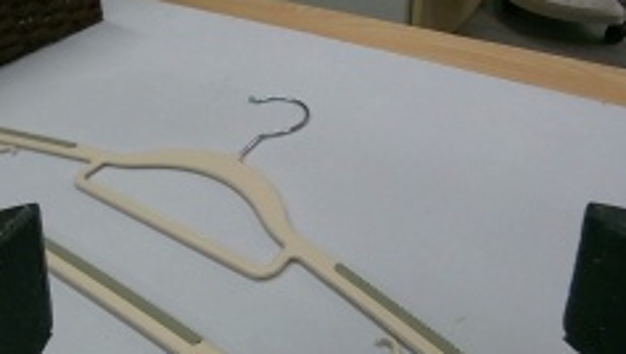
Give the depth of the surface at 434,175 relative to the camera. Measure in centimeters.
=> 34.5 centimeters
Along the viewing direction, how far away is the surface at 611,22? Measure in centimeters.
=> 172.4 centimeters
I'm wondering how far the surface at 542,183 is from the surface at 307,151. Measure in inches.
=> 5.4 inches
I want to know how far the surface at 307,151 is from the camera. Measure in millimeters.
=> 366 millimeters
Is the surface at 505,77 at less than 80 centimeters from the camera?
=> yes
